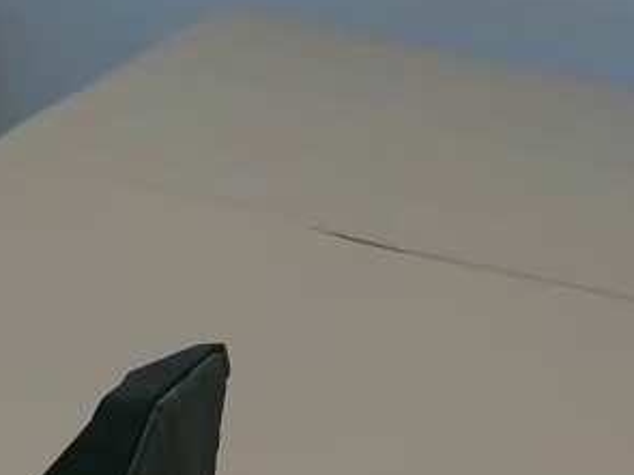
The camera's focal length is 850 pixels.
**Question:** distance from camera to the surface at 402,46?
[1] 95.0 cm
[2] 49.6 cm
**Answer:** 1

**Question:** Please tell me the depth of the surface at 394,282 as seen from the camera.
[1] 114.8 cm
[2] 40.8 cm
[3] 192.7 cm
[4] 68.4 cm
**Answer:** 2

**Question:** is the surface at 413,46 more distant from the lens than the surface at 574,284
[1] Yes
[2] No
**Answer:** 1

